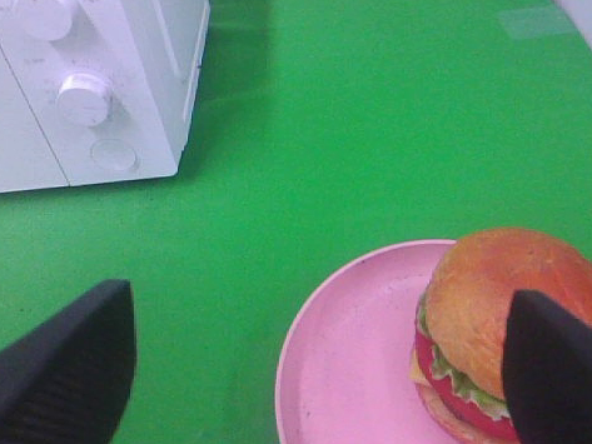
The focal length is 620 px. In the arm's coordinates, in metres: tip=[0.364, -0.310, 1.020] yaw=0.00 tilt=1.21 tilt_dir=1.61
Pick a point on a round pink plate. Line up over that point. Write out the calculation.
Round pink plate: at (349, 390)
Where the gripper would land: below the picture
Gap right in the picture ≈ 0.001 m
Gap up in the picture ≈ 0.131 m
Picture right, in the arm's axes = (cos(yaw), sin(yaw)) = (cos(0.00), sin(0.00)) = (1.000, 0.000)
Picture up, in the arm's axes = (-sin(yaw), cos(yaw)) = (0.000, 1.000)
Move = gap right * picture right + gap up * picture up = 0.001 * (1.000, 0.000) + 0.131 * (0.000, 1.000) = (0.001, 0.131) m
Goal = tip + move = (0.364, -0.310) + (0.001, 0.131) = (0.365, -0.179) m
Distance to move = sqrt(0.001^2 + 0.131^2) = 0.131 m
Lined up before moving (within 0.02 m)? 0.131 >= 0.02, so no
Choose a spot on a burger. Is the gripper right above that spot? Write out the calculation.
Burger: at (525, 257)
Where the gripper would land: below the picture
Gap right in the picture ≈ 0.098 m
Gap up in the picture ≈ 0.144 m
Picture right, in the arm's axes = (cos(yaw), sin(yaw)) = (cos(0.00), sin(0.00)) = (1.000, 0.000)
Picture up, in the arm's axes = (-sin(yaw), cos(yaw)) = (0.000, 1.000)
Move = gap right * picture right + gap up * picture up = 0.098 * (1.000, 0.000) + 0.144 * (0.000, 1.000) = (0.098, 0.144) m
Goal = tip + move = (0.364, -0.310) + (0.098, 0.144) = (0.462, -0.166) m
Distance to move = sqrt(0.098^2 + 0.144^2) = 0.174 m
Lined up (within 0.02 m)? 0.174 >= 0.02, so no
